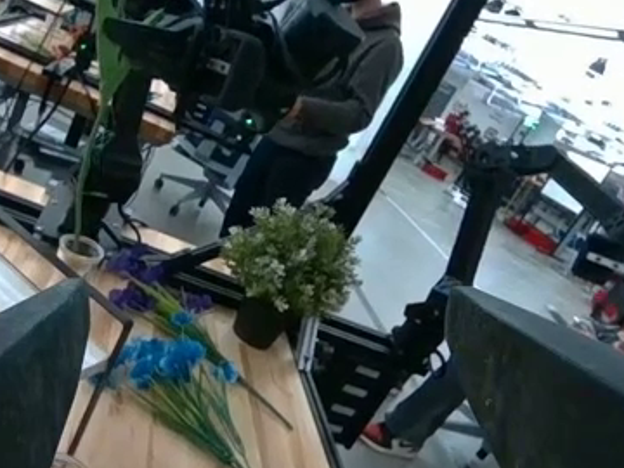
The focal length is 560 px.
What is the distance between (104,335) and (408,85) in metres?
0.58

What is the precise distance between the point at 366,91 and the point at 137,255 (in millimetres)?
1383

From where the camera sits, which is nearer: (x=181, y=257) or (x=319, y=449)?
(x=319, y=449)

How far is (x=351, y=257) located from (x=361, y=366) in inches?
10.75

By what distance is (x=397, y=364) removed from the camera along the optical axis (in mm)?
1011

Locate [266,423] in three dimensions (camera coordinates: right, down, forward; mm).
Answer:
(-57, 229, 686)

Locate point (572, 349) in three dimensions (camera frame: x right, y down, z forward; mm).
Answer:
(36, 16, 87)

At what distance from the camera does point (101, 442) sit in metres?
0.52

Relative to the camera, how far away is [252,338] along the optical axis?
831 millimetres

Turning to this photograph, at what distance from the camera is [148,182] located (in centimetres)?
340.4

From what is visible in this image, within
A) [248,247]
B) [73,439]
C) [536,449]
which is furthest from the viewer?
[248,247]

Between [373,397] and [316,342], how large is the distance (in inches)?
6.19

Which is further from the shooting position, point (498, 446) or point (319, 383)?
point (319, 383)

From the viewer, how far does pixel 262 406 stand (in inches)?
28.08

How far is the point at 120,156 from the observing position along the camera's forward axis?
73.4 centimetres

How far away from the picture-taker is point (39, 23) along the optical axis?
2.07 m

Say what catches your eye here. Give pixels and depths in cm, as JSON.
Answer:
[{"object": "person", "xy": [371, 71], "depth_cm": 196.3}]

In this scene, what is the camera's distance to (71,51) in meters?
1.92
